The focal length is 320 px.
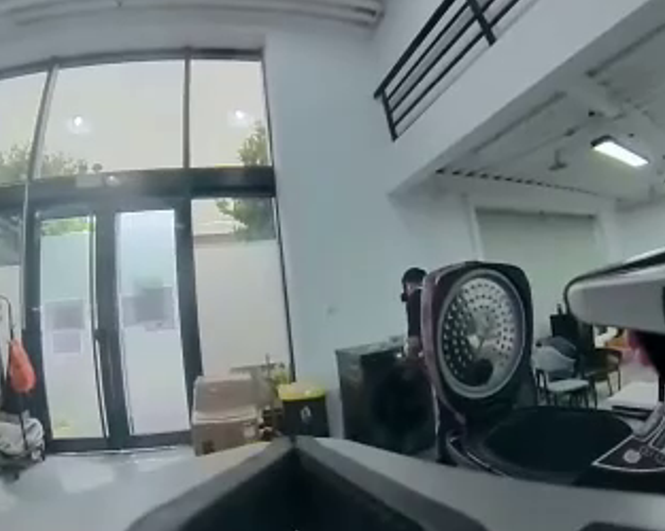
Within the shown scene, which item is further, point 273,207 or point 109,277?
point 273,207

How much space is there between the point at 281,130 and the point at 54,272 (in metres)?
2.703

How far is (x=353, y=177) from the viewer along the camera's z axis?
333.4cm

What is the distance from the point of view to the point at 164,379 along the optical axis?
259.9cm

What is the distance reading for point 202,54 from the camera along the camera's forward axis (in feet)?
10.843

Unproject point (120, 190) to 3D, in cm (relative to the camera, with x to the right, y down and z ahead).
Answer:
(-206.2, -76.8, 270.9)

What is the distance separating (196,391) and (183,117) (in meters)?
2.796

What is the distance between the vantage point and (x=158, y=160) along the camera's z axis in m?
2.912

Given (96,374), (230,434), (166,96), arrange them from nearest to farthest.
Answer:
1. (230,434)
2. (96,374)
3. (166,96)

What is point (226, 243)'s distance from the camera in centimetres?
304.5

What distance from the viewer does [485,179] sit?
3.989 meters

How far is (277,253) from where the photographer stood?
3.203 meters

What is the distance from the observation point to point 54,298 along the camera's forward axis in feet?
7.688

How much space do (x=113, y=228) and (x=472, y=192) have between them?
159.77 inches

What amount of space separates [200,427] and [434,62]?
11.788ft

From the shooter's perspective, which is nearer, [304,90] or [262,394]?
[262,394]

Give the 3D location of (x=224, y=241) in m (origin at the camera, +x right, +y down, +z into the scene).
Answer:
(-1.061, -0.246, 3.039)

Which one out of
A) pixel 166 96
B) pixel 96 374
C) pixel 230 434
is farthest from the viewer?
pixel 166 96

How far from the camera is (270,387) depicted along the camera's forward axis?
2.867 m

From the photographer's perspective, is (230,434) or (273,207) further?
(273,207)

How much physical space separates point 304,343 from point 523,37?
2.867 meters

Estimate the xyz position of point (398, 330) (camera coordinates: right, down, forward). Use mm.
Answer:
(658, 638, 3151)

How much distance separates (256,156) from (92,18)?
8.425ft
